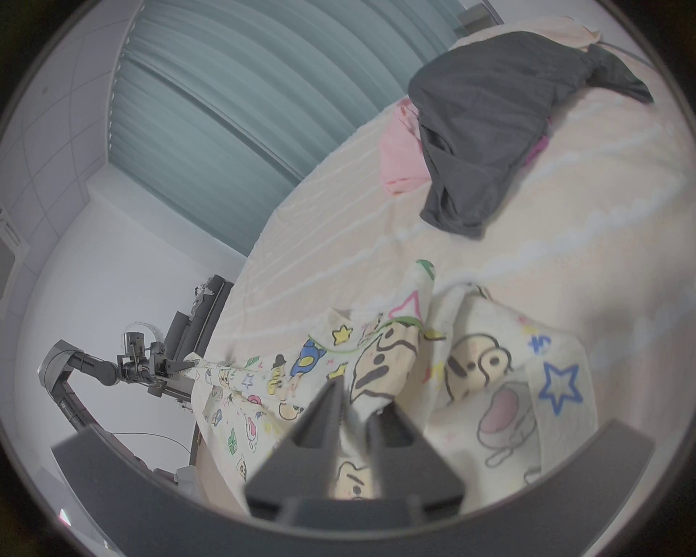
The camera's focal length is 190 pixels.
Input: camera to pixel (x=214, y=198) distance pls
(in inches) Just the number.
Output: 62.0
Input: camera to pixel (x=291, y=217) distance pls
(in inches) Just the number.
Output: 27.9
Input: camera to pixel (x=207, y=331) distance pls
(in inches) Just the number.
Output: 68.4
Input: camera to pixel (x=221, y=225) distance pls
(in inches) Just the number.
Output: 73.0
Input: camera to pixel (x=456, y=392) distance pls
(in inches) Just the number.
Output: 3.2
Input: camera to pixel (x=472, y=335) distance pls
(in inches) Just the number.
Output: 3.4
